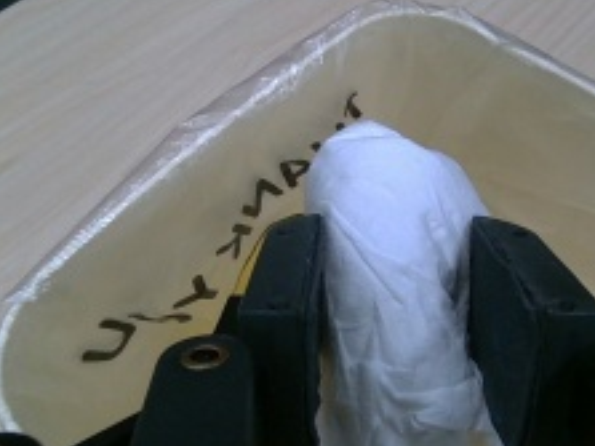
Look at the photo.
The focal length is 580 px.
Point to the crumpled white tissue wad, then give the depth in inches. It may not be in the frame, in which case answer "N/A".
(398, 249), 4.1 in
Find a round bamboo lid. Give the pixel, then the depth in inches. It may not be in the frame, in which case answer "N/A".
N/A
